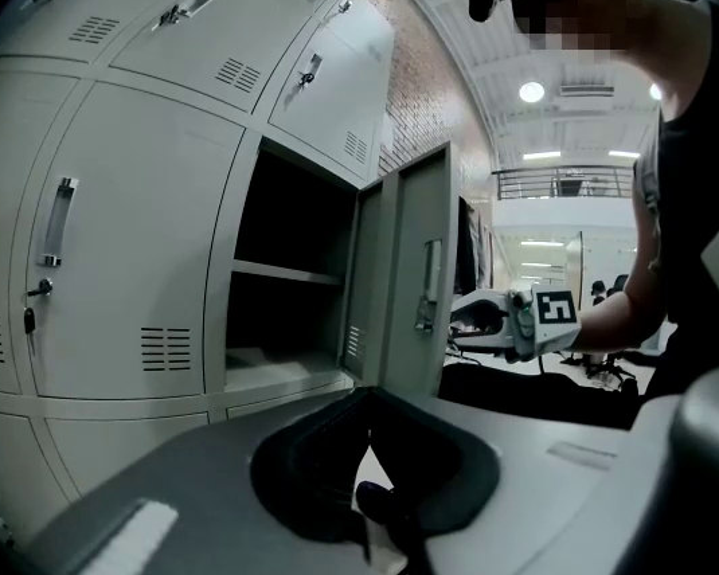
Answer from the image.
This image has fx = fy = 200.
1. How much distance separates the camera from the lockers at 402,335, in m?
It's roughly 0.282 m from the lens.
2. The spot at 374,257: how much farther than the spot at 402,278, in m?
The gap is 0.079 m.
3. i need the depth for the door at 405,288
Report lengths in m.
Depth: 0.287 m.
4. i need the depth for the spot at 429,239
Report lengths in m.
0.257 m.
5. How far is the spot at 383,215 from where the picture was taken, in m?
The spot at 383,215 sits about 0.336 m away.
